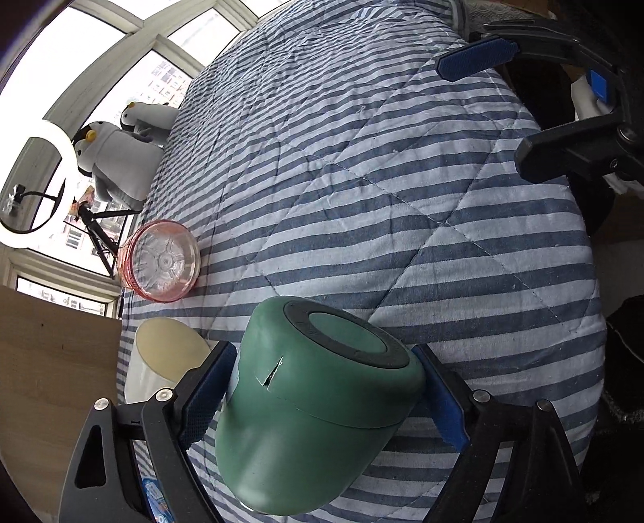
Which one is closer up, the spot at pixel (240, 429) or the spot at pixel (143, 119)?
the spot at pixel (240, 429)

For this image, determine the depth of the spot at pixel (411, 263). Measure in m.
0.131 m

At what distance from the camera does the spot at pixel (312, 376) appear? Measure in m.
0.068 m

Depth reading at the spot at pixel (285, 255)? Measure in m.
0.178 m

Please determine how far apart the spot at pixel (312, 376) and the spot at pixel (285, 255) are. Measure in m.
0.121 m

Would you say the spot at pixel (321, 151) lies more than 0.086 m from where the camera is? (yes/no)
yes

